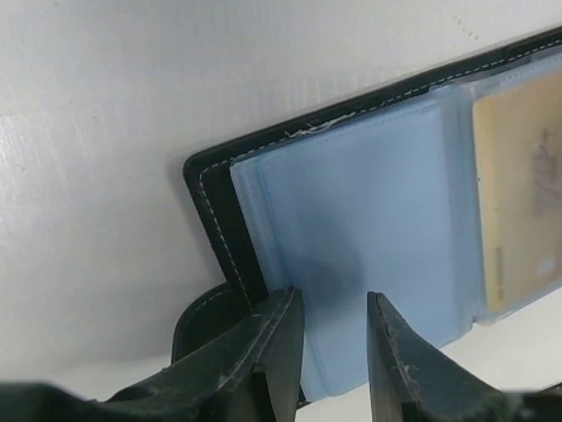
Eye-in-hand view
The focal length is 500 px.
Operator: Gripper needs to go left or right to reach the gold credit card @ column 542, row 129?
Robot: Right
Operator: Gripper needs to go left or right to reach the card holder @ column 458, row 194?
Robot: Right
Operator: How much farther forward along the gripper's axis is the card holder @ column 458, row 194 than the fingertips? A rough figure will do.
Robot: 3 centimeters
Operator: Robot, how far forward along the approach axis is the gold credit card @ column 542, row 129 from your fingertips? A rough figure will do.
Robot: 5 centimeters
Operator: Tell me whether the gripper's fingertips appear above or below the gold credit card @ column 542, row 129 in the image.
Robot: Below
